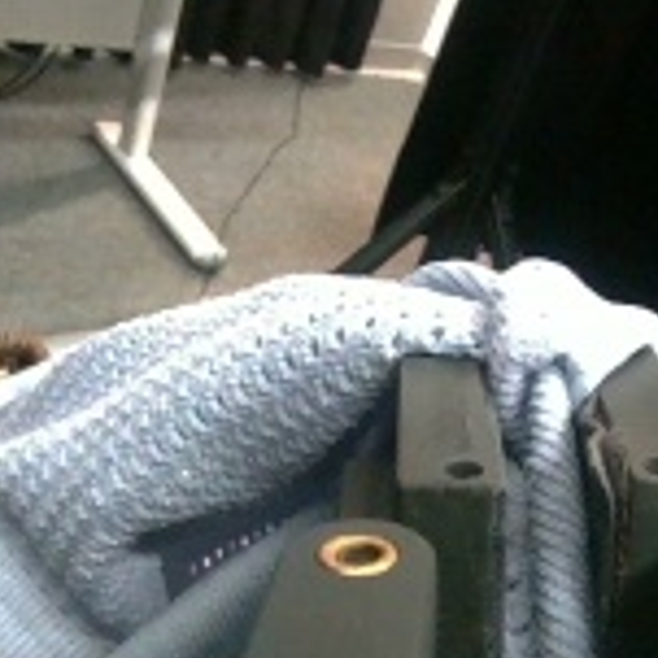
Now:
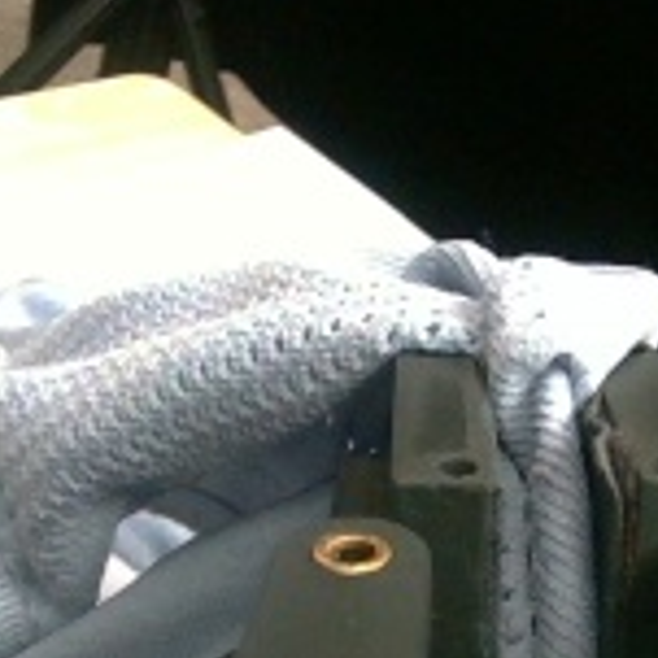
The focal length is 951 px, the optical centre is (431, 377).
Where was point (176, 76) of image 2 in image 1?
[482, 263]
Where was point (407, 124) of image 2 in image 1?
out of view
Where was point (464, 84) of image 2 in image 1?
out of view
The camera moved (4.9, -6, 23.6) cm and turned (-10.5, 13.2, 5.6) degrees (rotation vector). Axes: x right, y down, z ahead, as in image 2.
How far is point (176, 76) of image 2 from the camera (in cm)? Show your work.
Same point in image 1: (482, 263)
Lens distortion: small
With the camera's turn undone = (482, 263) rotated by (10.5, -13.2, -5.6) degrees = (237, 83)
Disparity in x = 237 − 176 = 61 px
Pixels from centre = 237 − 431 = -194 px
Depth = (focal length × move right − pixels from centre × move ahead) / disparity = (951 × 4.9 − (-194) × 23.6) / 61 = (4659.9 − (-4578.4)) / 61 = 9238.3 / 61 = 151.4 cm
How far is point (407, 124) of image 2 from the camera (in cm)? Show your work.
Same point in image 1: out of view, so can't triangulate
Depth by eye ≈ 135.1 cm
